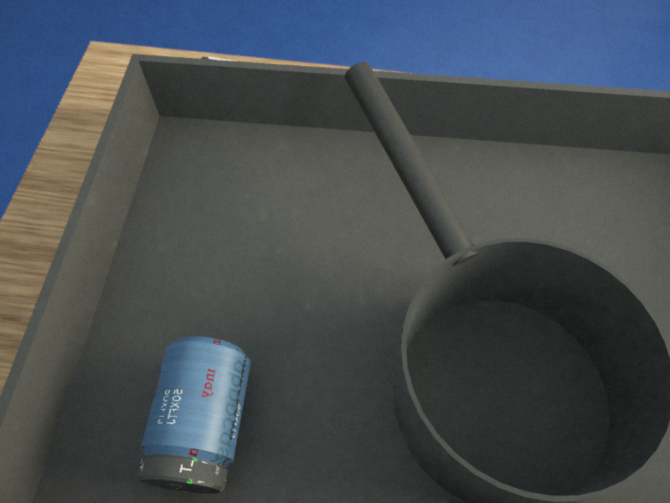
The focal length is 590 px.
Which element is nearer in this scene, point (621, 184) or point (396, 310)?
point (396, 310)

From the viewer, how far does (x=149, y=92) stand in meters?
0.559

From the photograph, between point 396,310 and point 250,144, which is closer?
point 396,310

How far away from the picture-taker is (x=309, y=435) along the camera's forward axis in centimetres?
43.4

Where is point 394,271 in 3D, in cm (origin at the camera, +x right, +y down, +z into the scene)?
(5.1, 1.7, 50.2)

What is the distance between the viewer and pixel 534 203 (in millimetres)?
536

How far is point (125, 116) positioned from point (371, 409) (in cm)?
32.3

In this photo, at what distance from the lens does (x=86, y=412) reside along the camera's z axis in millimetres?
443

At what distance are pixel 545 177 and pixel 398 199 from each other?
0.466 feet

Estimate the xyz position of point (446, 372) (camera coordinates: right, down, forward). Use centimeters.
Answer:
(8.7, 9.4, 45.4)

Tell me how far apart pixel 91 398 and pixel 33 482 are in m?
0.067

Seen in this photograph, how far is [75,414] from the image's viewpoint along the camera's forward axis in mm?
443

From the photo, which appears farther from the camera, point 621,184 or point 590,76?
point 590,76

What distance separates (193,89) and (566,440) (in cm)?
43.7

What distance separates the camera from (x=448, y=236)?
0.407m

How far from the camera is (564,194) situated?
1.774ft

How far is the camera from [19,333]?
0.478m
